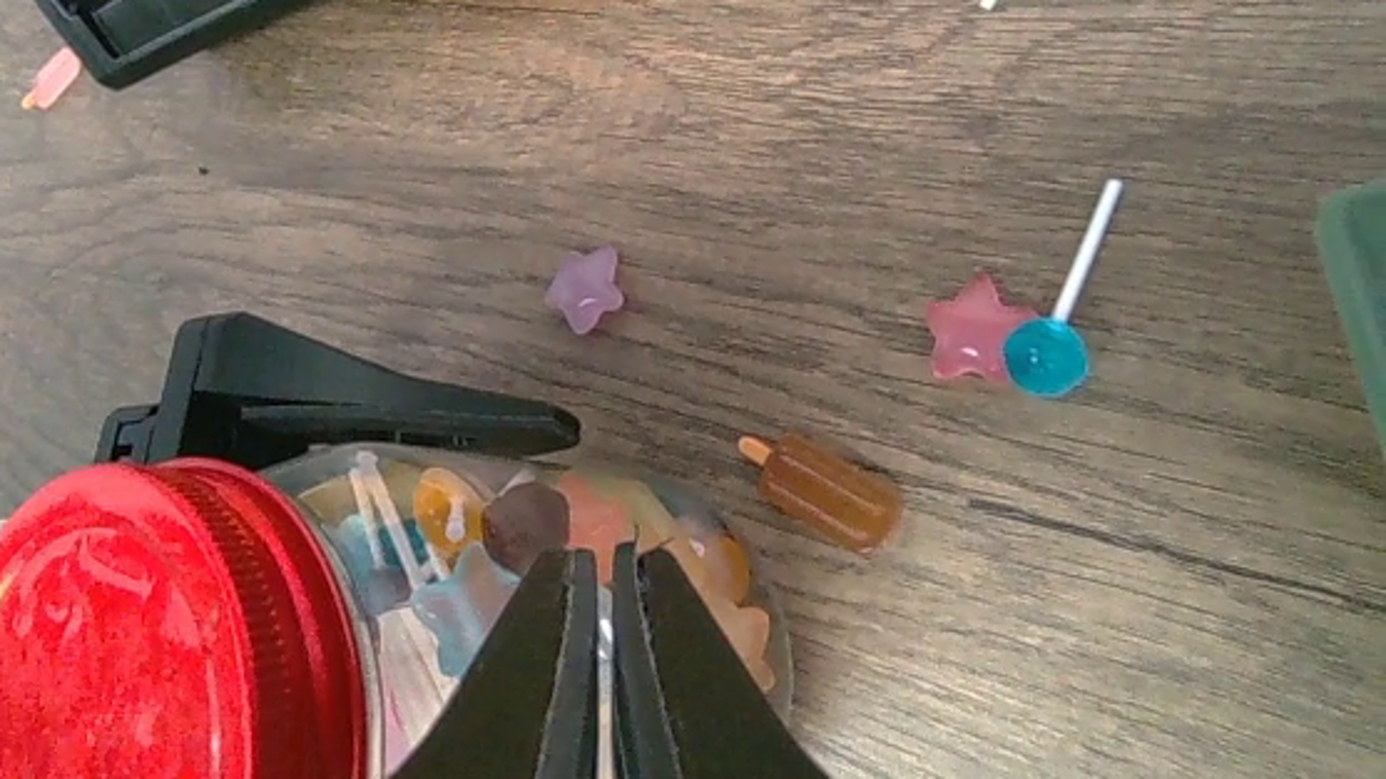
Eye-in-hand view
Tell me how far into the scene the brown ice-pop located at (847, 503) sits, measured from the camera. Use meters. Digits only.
0.191

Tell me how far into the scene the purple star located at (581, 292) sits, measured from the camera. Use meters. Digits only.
0.239

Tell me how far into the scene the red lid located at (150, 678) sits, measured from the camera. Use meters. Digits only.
0.097

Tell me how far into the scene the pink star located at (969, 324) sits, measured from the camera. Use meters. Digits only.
0.189

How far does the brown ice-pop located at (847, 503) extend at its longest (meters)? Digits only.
0.035

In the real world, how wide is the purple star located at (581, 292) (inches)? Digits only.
0.8

